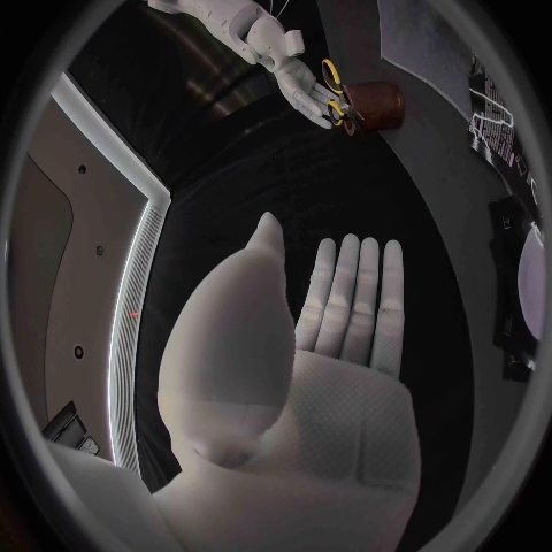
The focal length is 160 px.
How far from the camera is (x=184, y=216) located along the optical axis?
45.72 inches

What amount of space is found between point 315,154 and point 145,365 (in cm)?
169.1

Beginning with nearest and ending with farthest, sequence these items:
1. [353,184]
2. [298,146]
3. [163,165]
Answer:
[353,184] < [298,146] < [163,165]

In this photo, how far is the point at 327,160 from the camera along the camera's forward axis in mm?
778

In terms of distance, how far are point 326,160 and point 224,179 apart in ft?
2.480

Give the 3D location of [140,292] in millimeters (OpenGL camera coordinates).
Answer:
(-1173, -109, -1029)

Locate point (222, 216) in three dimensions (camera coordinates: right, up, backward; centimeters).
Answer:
(-36.1, 31.7, -95.6)

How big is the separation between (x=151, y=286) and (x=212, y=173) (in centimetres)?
96.2

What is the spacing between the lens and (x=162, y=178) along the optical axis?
129.9 cm

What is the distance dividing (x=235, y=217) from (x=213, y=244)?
0.189 m

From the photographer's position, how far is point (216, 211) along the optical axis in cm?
100.1

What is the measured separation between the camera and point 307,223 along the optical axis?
2.346 ft

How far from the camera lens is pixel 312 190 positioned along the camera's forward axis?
2.488 feet

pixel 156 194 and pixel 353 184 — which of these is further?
pixel 156 194

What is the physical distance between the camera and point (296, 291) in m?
0.648

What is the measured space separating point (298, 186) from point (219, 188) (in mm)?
651

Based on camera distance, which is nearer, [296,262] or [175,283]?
[296,262]

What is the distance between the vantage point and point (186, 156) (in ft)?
3.987

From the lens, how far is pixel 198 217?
1.066m

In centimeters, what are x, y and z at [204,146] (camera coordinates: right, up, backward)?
(-70.2, 100.1, -119.6)

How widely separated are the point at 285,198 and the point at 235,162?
628 mm

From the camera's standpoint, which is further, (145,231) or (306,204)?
(145,231)

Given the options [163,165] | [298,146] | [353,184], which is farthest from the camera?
[163,165]
